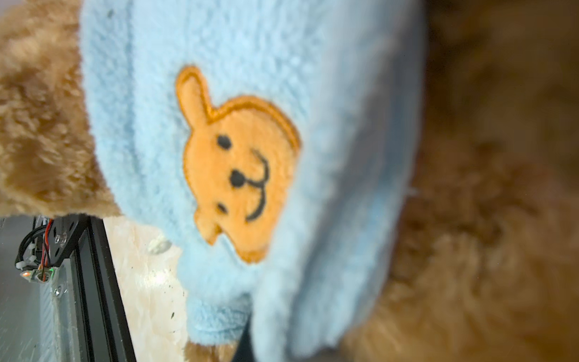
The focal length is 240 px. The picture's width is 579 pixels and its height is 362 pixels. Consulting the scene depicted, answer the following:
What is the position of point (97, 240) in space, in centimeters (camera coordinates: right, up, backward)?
(-19.7, -5.6, -23.9)

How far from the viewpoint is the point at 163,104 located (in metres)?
0.060

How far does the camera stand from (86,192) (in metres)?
0.076

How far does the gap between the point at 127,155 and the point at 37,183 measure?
33mm

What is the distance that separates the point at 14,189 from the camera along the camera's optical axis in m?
0.070

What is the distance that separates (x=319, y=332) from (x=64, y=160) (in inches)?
3.46

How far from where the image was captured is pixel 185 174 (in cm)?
6.4

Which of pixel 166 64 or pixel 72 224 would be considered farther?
pixel 72 224

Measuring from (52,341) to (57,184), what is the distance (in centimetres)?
26.9

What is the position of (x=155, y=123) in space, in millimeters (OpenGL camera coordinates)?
(-37, 15, -62)

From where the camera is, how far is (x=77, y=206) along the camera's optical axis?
0.078 meters

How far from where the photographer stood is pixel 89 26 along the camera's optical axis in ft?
0.203

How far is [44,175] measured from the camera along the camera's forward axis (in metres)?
0.071

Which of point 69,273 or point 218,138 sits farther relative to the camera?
point 69,273

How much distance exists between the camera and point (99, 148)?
67 millimetres

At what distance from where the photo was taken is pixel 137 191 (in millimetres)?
71

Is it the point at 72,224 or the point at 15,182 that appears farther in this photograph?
the point at 72,224

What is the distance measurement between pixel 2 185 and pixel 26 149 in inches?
0.53

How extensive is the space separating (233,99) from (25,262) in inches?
16.94

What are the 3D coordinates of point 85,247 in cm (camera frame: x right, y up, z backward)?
(-21.9, -6.6, -25.1)

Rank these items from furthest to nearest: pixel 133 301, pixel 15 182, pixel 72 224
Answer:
pixel 72 224 > pixel 133 301 > pixel 15 182

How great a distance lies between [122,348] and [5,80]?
191 mm

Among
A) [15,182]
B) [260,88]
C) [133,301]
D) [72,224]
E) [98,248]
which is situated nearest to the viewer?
[260,88]
